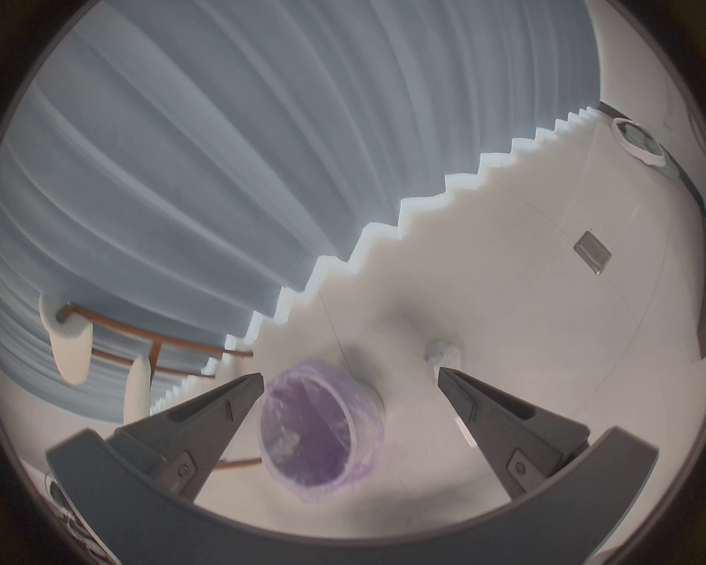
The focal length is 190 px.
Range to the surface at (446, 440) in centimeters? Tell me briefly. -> Estimated at 34.0 cm.
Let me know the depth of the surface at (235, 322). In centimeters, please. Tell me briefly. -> Roughly 70.6 cm.
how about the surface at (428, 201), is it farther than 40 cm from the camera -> Yep
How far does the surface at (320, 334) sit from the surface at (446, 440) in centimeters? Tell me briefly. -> Somewhere around 47.3 cm.
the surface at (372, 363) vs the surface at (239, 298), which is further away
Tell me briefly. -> Looks like the surface at (239, 298).
